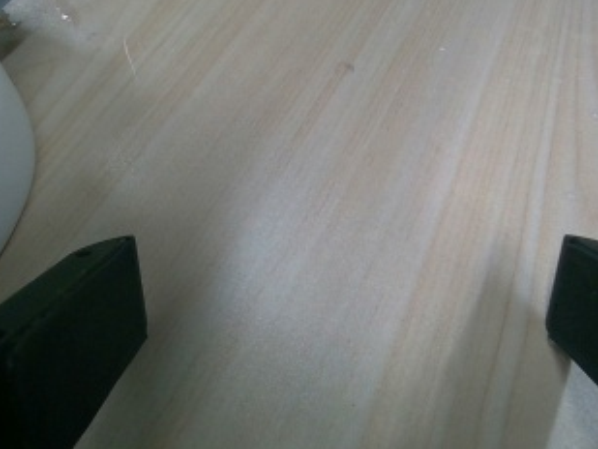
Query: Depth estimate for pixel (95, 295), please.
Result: Around 68 mm.
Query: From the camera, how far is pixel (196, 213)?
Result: Pixel (196, 213) sits about 111 mm away.
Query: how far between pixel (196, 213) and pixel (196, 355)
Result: Estimated: 36 mm.
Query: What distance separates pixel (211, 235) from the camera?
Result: It's 109 mm away.
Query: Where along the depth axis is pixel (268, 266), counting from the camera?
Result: Maybe 105 mm.
